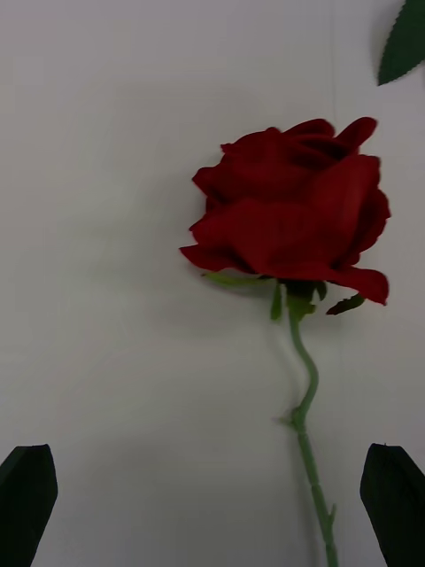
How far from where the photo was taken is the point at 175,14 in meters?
0.171

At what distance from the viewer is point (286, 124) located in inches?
7.28

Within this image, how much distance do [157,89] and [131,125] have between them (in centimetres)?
2.3

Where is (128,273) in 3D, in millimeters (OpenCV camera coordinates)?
(-40, -5, 171)

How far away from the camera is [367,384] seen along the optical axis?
0.200 metres

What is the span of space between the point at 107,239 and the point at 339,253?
106mm

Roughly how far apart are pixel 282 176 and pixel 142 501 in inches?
6.70

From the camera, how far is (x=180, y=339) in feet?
0.582

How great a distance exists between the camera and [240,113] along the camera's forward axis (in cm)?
18.0

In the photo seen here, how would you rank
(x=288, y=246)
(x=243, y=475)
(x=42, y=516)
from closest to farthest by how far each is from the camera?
(x=42, y=516)
(x=288, y=246)
(x=243, y=475)

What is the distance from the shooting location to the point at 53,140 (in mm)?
162

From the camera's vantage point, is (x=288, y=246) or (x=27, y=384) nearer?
(x=288, y=246)

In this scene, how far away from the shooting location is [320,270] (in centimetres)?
13.5

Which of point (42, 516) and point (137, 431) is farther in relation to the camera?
point (137, 431)

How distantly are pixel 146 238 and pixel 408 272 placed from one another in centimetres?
15.2

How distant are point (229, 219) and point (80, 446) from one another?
0.133 metres

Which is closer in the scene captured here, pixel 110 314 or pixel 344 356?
pixel 110 314

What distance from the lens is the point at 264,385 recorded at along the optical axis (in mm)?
187

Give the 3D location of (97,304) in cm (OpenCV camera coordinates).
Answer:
(-5.5, 1.0, 16.9)

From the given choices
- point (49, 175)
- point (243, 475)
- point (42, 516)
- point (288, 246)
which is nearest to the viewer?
point (42, 516)

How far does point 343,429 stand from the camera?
0.650 ft

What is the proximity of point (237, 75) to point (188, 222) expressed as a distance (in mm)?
81

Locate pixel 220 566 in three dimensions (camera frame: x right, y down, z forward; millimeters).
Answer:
(6, 154, 186)
